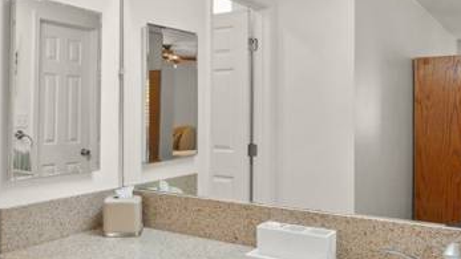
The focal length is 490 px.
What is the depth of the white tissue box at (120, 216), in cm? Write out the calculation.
Edge pixels: (122, 197), (122, 237)
Physical size: about 14.8 cm
Apparent size = 237 - 197 = 40 px
Distance from the camera = focal length * physical size / apparent size = 490 * 14.8 / 40 = 181.3 cm
